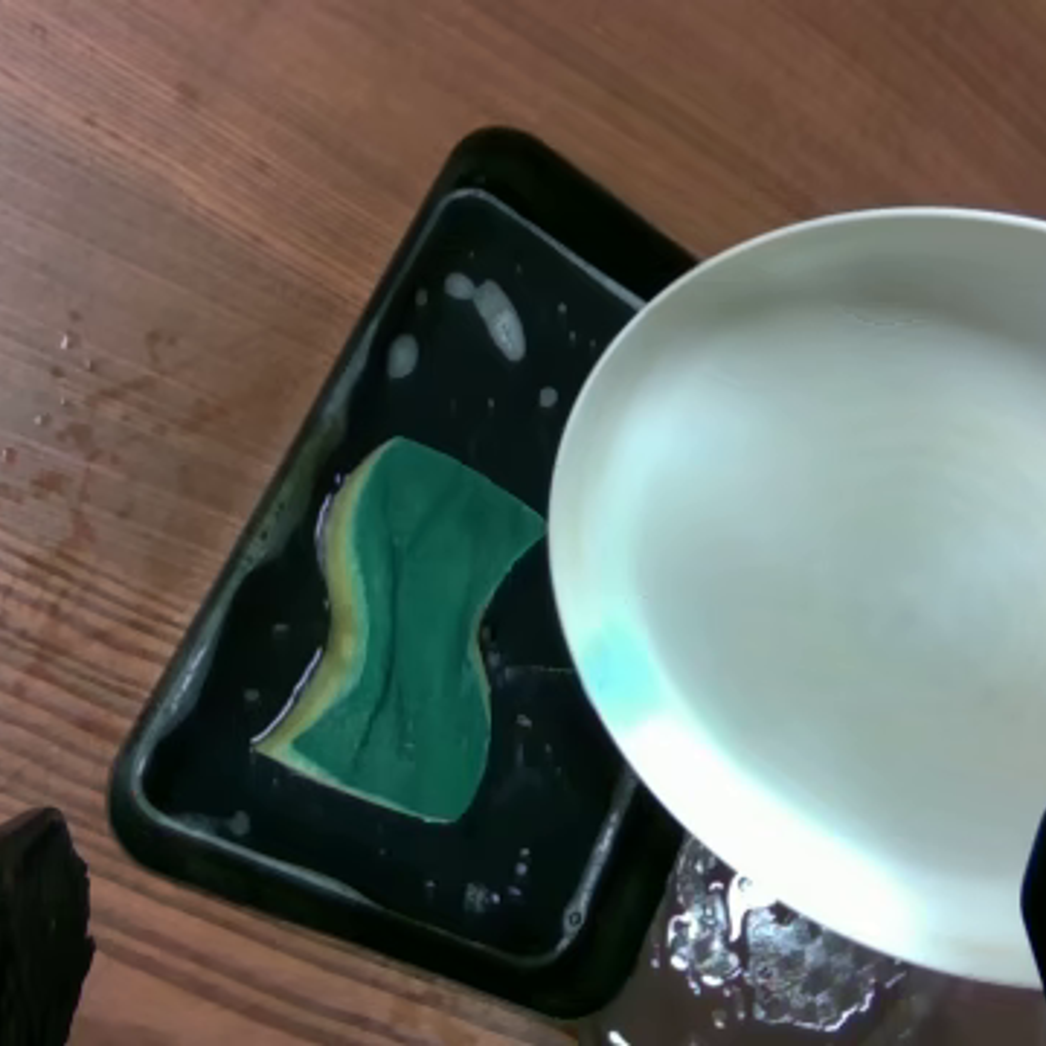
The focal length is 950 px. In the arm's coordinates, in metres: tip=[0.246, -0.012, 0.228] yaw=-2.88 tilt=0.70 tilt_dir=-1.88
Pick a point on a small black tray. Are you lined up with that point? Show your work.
Small black tray: pixel (507, 899)
Going straight down, the gripper lands at: (247, 700)
Error right in the picture ~ 0.095 m
Error up in the picture ~ -0.074 m
Picture right, in the arm's axes = (cos(yaw), sin(yaw)) = (cos(-2.88), sin(-2.88)) = (-0.966, -0.259)
Picture up, in the arm's axes = (-sin(yaw), cos(yaw)) = (0.259, -0.966)
Move = error right * picture right + error up * picture up = 0.095 * (-0.966, -0.259) + (-0.074) * (0.259, -0.966) = (-0.111, 0.047) m
Goal = tip + move = (0.246, -0.012) + (-0.111, 0.047) = (0.135, 0.035) m
Length of the move = sqrt((-0.111)**2 + 0.047**2) = 0.121 m
Lined up (within 0.02 m)? 0.121 >= 0.02, so no
